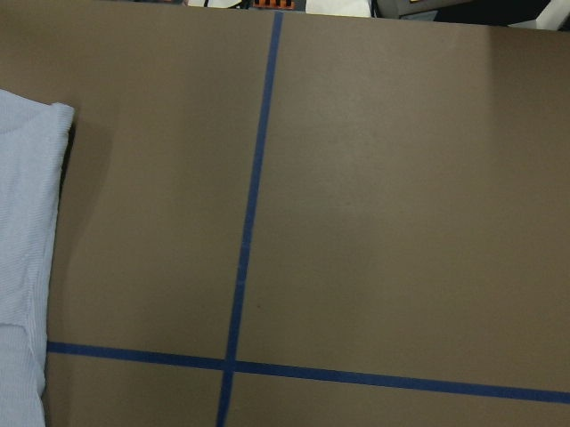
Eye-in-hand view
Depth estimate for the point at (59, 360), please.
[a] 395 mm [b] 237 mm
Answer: [a]
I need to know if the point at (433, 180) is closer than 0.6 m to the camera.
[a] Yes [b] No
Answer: [a]
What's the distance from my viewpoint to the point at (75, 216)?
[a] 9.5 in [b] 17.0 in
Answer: [b]
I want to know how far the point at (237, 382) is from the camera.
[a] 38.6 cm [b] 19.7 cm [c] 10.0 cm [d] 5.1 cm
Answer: [a]
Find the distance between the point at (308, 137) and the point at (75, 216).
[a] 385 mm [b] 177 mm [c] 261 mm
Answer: [c]
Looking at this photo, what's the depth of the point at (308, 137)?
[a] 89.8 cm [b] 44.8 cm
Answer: [b]
